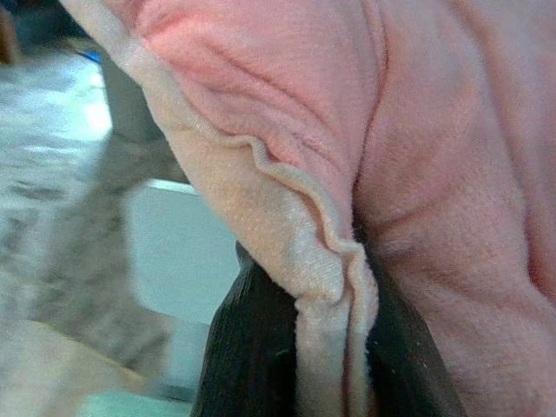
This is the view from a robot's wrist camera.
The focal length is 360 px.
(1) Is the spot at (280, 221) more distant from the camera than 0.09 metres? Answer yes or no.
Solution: no
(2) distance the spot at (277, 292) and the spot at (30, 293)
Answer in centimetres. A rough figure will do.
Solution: 114 centimetres
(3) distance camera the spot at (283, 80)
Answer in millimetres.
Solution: 71 millimetres
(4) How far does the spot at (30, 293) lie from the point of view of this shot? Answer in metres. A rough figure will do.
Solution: 0.96 metres
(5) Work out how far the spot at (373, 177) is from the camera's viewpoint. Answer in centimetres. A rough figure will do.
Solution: 8 centimetres
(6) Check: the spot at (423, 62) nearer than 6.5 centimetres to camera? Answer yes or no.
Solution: no
